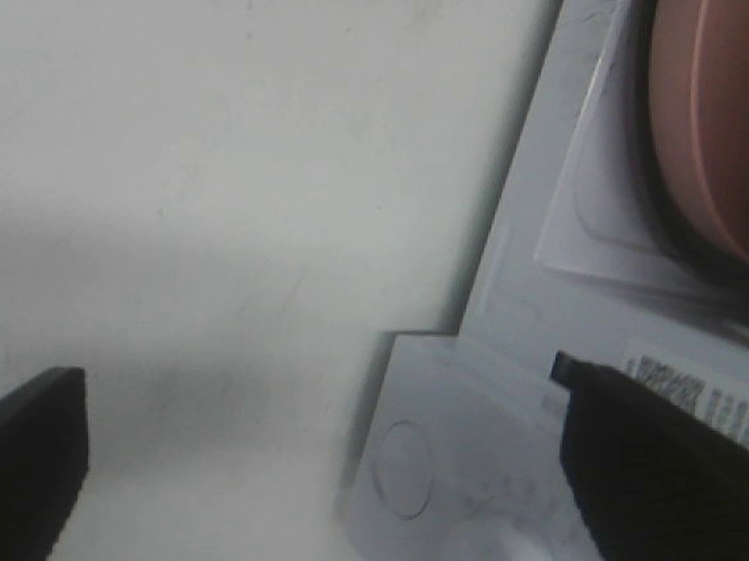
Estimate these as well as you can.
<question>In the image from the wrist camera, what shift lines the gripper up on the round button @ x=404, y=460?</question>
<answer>right 34 mm, down 107 mm</answer>
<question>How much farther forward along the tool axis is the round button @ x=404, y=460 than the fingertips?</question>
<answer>approx. 118 mm</answer>
